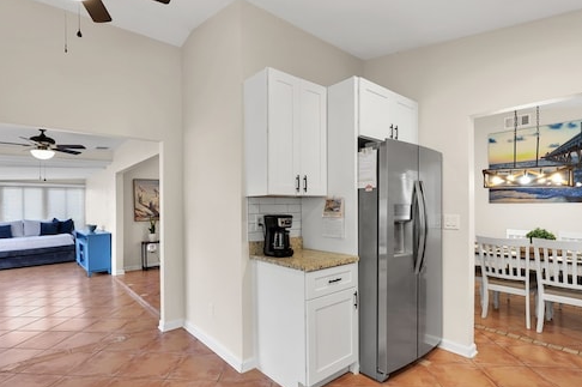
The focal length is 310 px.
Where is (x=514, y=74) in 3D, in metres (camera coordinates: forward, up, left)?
(2.74, 1.00, -1.89)

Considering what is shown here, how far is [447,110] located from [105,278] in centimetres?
640

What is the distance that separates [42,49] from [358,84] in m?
2.70

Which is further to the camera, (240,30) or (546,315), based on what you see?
(546,315)

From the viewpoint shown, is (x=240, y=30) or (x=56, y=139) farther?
(x=56, y=139)

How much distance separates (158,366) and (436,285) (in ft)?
8.56

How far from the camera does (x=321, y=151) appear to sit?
2.72m

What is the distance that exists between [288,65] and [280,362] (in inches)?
100

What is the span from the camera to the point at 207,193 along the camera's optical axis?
300 centimetres

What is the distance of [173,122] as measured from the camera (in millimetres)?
3425

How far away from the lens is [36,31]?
2.64 meters

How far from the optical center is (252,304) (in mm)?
2599

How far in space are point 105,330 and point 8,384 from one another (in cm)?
108

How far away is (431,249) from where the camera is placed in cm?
290

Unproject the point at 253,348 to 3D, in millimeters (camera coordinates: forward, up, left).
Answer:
(2576, -1314, 322)

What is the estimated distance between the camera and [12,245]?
23.0 feet

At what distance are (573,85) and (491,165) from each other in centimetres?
320

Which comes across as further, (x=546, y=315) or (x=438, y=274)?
(x=546, y=315)

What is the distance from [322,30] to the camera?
306cm

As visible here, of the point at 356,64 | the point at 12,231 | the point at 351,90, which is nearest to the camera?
the point at 351,90

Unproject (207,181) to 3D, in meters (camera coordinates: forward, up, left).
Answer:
(3.01, 0.11, 0.81)

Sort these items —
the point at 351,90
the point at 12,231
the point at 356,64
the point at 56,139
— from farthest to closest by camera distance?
the point at 12,231 → the point at 56,139 → the point at 356,64 → the point at 351,90

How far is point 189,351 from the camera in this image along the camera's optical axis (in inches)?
112
